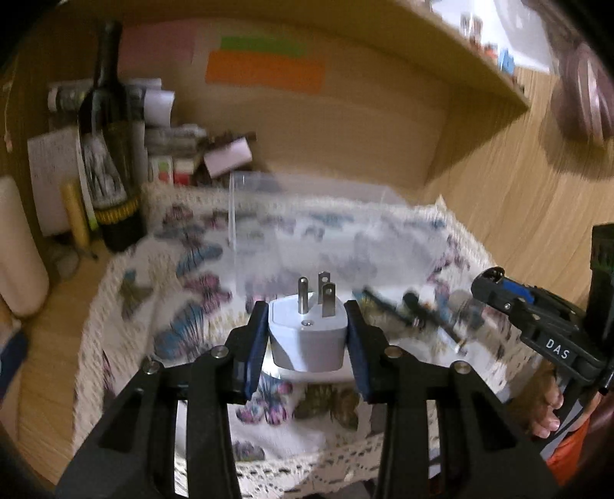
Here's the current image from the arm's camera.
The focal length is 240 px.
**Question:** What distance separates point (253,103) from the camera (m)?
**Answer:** 0.347 m

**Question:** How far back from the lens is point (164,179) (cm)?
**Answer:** 27.8 cm

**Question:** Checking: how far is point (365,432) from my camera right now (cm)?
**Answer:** 14.1 cm

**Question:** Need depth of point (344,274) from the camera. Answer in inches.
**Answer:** 9.8 in

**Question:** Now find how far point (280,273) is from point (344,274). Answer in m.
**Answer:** 0.070 m

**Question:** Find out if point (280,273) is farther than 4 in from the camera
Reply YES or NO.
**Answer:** YES

